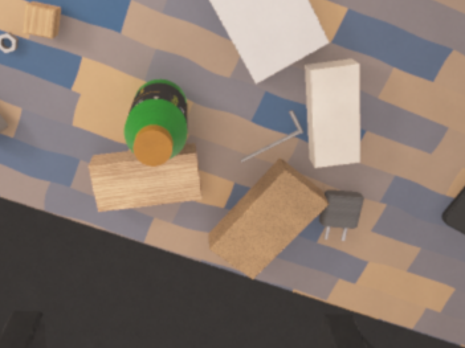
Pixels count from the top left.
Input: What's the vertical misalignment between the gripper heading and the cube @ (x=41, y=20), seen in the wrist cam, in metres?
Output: Up: 0.021m.
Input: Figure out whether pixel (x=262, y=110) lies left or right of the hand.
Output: Right.
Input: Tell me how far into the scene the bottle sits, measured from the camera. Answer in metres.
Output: 0.403m.
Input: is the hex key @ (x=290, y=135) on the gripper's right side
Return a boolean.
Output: True
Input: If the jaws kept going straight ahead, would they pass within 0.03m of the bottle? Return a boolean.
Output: False
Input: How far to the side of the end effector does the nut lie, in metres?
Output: Left: 0.173m.
